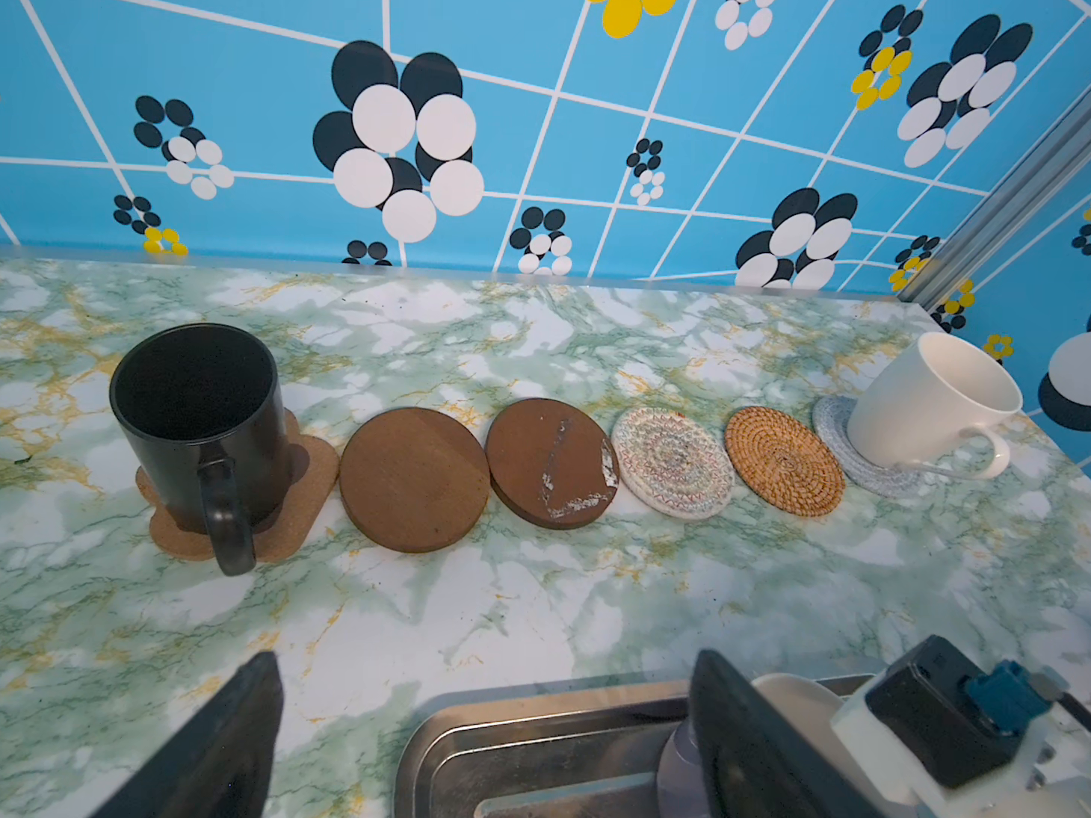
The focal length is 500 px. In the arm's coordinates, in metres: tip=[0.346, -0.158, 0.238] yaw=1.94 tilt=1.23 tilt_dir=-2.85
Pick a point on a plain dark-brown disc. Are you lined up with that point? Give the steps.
Plain dark-brown disc: pixel (415, 478)
Going straight down, the gripper lands at: (396, 813)
Error right in the picture ≈ -0.005 m (measured parallel to the ground, though from here the point appears right of the landing spot)
Error up in the picture ≈ 0.178 m
Picture right, in the arm's axes = (cos(yaw), sin(yaw)) = (cos(1.94), sin(1.94)) = (-0.361, 0.933)
Picture up, in the arm's axes = (-sin(yaw), cos(yaw)) = (-0.933, -0.361)
Move = error right × picture right + error up × picture up = -0.005 × (-0.361, 0.933) + 0.178 × (-0.933, -0.361) = (-0.164, -0.069) m
Goal = tip + move = (0.346, -0.158) + (-0.164, -0.069) = (0.182, -0.227) m
Distance to move = √((-0.164)² + (-0.069)²) = 0.178 m
Lined up (within 0.02 m)? 0.178 ≥ 0.02, so no
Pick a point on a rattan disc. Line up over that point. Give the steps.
Rattan disc: pixel (783, 462)
Going straight down, the gripper lands at: (396, 813)
Error right in the picture ≈ 0.317 m
Error up in the picture ≈ 0.230 m
Picture right, in the arm's axes = (cos(yaw), sin(yaw)) = (cos(1.94), sin(1.94)) = (-0.361, 0.933)
Picture up, in the arm's axes = (-sin(yaw), cos(yaw)) = (-0.933, -0.361)
Move = error right × picture right + error up × picture up = 0.317 × (-0.361, 0.933) + 0.230 × (-0.933, -0.361) = (-0.329, 0.213) m
Goal = tip + move = (0.346, -0.158) + (-0.329, 0.213) = (0.017, 0.055) m
Distance to move = √((-0.329)² + 0.213²) = 0.392 m
Lined up to begin with (within 0.02 m)? 0.392 ≥ 0.02, so no
